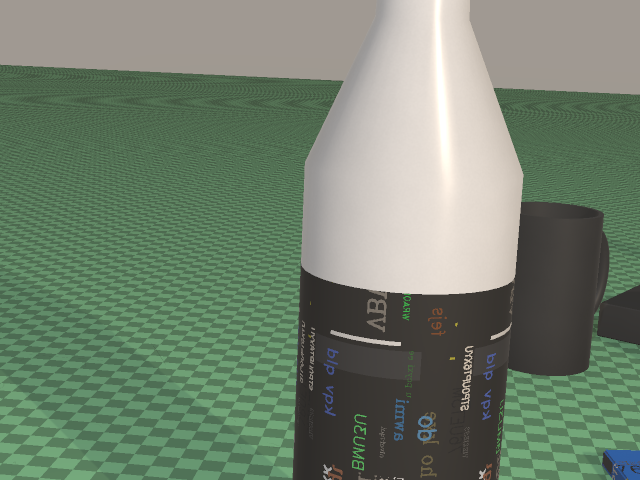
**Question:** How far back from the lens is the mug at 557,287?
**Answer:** 70.0 cm

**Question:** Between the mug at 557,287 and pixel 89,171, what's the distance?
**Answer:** 104.8 cm

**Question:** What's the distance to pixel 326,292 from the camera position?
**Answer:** 33.8 cm

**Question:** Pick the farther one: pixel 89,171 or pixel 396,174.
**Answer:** pixel 89,171

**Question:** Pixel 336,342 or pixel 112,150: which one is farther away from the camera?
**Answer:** pixel 112,150

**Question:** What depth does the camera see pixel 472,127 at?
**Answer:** 32.5 cm

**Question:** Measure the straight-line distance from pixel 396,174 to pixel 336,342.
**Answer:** 6.1 cm

